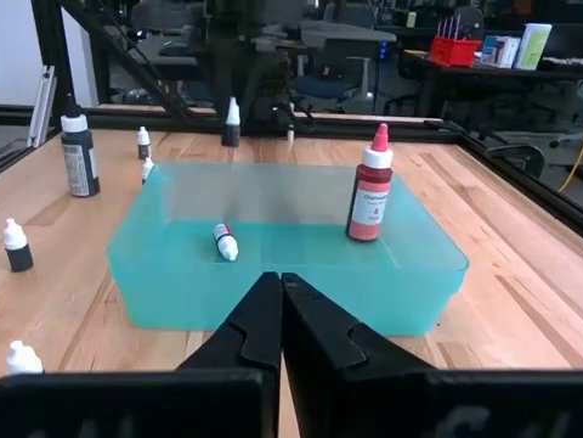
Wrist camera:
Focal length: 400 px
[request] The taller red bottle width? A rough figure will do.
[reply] 3 cm
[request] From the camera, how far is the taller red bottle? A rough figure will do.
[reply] 38 cm
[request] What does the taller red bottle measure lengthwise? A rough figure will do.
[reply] 12 cm
